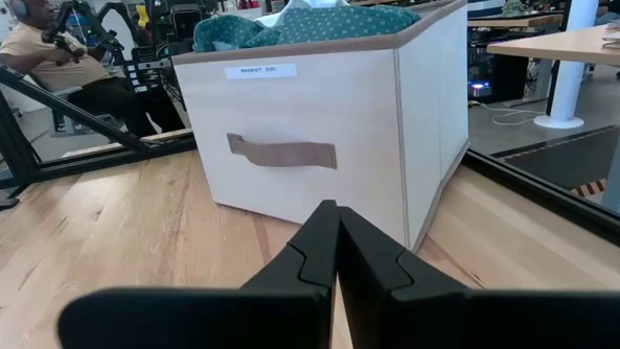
hey which is further back, the spot at (331, 226) or the spot at (360, 161)
Answer in a sentence. From the camera's viewpoint, the farther of the spot at (331, 226) and the spot at (360, 161) is the spot at (360, 161).
hey which is further back, the spot at (331, 112) or the spot at (315, 266)
Answer in a sentence. From the camera's viewpoint, the farther of the spot at (331, 112) and the spot at (315, 266) is the spot at (331, 112).
hey which is further back, the spot at (232, 173) or the spot at (421, 31)
Answer in a sentence. From the camera's viewpoint, the farther of the spot at (232, 173) and the spot at (421, 31) is the spot at (232, 173).
Tell me the distance from the viewpoint to the spot at (307, 243). Report lengths in millimetres. Answer in a sentence. From the viewpoint of this photo, the spot at (307, 243) is 78 mm away.
Estimate the true distance between the spot at (421, 31) and the spot at (360, 161). Report lengths in millimetres. Answer in a sentence. In the real scene, the spot at (421, 31) and the spot at (360, 161) are separated by 124 mm, point to point.
Next, the distance between the spot at (315, 266) and the spot at (307, 243). Report lengths in millimetres. Answer in a sentence. Measured point to point, the spot at (315, 266) and the spot at (307, 243) are 11 mm apart.
